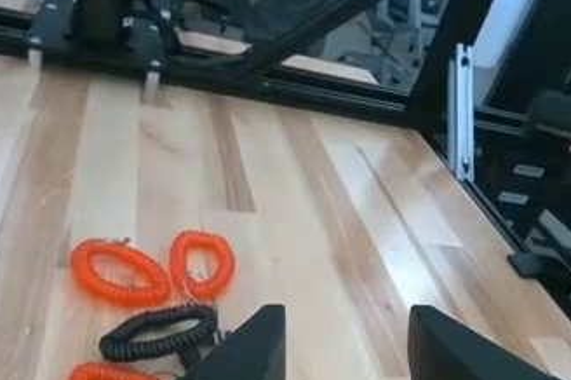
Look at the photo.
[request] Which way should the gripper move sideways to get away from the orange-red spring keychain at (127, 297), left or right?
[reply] Right.
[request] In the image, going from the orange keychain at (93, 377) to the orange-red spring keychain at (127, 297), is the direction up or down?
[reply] Up.
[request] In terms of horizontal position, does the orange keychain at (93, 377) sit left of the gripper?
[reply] Yes.
